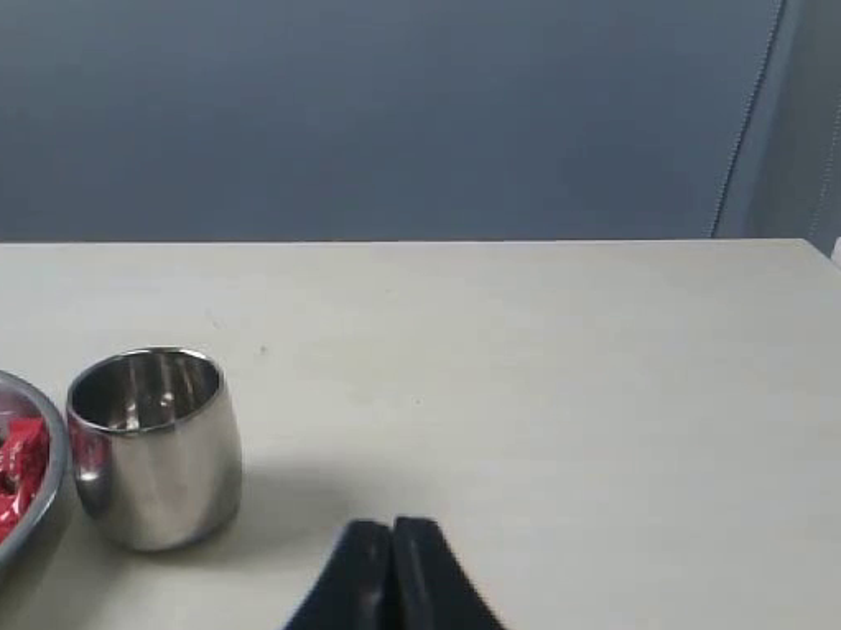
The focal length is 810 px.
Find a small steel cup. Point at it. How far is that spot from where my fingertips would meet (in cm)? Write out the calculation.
Where the fingertips would meet: at (391, 575), depth ≈ 12.0 cm
Small steel cup: at (155, 443), depth ≈ 33.3 cm
Ahead = object depth − fingertip depth = 33.3 − 12.0 = 21.3 cm
Right of the fingertips ≈ -9.8 cm
Down from the fingertips ≈ 0.2 cm
Distance = √(ahead² + right² + down²) = √(21.3² + (-9.8)² + 0.2²) = 23.4 cm
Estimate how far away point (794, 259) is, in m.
0.664
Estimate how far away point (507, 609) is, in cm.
35.0
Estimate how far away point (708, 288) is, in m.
0.618
